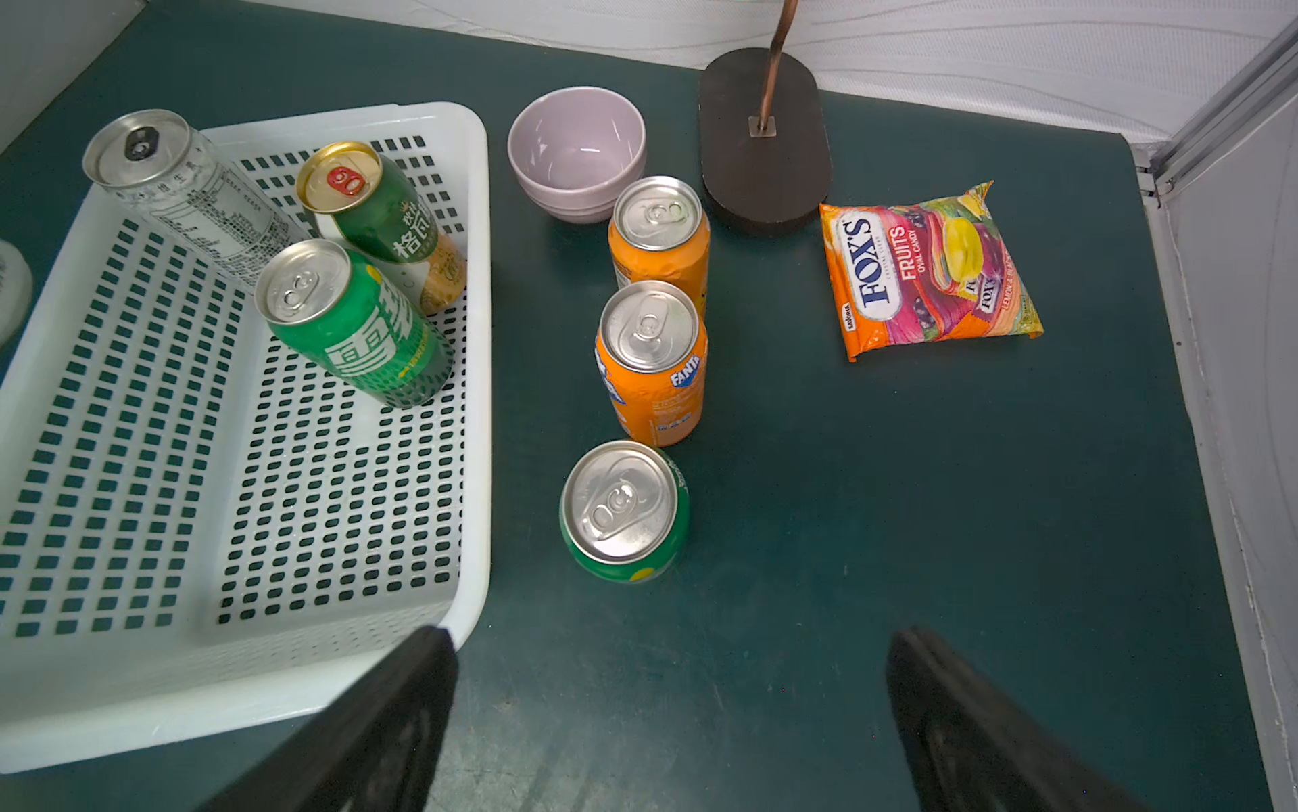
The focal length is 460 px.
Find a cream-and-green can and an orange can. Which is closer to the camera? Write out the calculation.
Cream-and-green can: pixel (624, 503), depth: about 22.5 cm
Orange can: pixel (651, 342), depth: about 25.8 cm
Comparison: 22.5 < 25.8
Closer: cream-and-green can
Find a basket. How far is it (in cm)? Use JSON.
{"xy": [250, 522], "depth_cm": 32.9}
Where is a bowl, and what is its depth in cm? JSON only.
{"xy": [579, 130], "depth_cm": 43.0}
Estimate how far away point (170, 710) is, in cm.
19.7
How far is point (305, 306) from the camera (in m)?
0.259
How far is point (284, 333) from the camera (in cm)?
25.8
